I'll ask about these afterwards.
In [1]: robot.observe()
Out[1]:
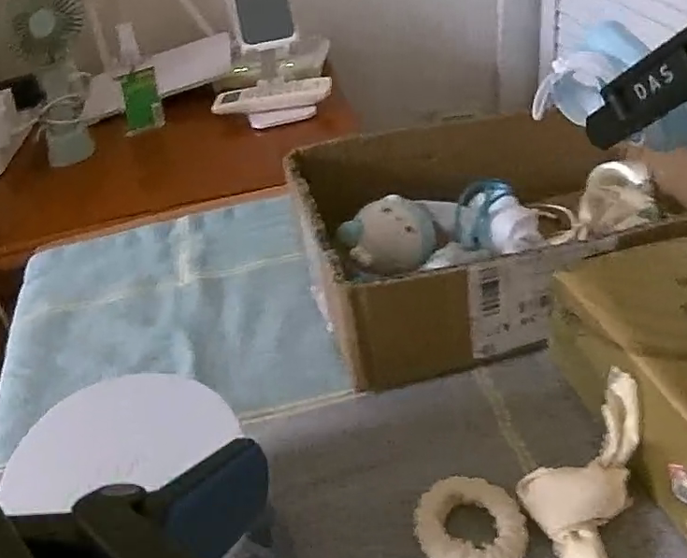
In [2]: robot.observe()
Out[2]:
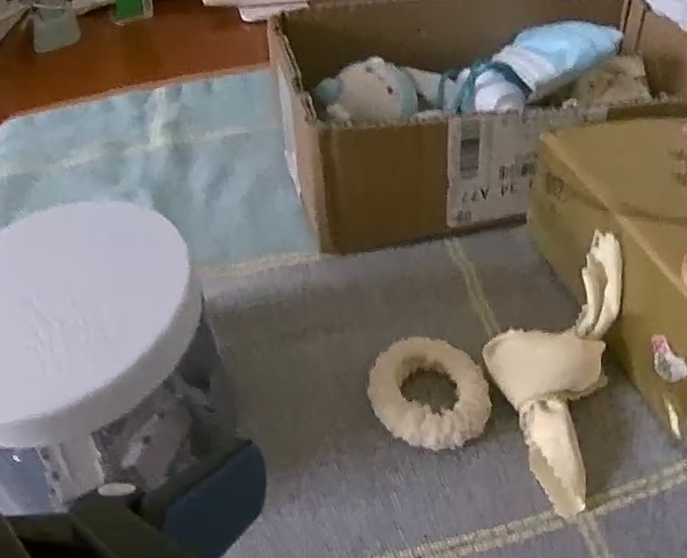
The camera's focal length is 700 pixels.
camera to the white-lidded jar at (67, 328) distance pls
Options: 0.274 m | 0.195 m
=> 0.195 m
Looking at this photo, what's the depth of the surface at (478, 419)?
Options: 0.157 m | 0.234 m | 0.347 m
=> 0.234 m
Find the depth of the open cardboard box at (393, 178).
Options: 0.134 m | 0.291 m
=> 0.291 m
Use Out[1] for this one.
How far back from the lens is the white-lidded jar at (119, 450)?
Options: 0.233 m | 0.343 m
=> 0.233 m
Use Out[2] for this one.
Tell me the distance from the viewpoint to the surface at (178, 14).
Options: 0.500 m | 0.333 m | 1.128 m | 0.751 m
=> 0.751 m
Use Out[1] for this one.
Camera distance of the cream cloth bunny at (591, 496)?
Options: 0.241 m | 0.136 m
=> 0.241 m
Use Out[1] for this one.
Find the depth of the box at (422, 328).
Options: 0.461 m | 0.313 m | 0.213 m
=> 0.313 m
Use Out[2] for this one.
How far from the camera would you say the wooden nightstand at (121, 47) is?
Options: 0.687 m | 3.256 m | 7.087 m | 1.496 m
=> 0.687 m
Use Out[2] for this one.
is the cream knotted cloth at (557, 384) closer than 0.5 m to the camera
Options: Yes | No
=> Yes
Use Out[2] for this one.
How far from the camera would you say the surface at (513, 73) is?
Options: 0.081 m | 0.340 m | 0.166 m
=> 0.340 m
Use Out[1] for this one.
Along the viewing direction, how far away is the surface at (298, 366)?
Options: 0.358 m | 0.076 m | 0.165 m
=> 0.358 m
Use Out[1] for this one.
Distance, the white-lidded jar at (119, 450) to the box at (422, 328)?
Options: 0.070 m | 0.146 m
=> 0.146 m
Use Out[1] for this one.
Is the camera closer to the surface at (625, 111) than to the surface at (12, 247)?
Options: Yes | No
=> Yes
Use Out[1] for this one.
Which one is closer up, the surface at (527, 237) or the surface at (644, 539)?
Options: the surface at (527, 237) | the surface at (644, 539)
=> the surface at (644, 539)
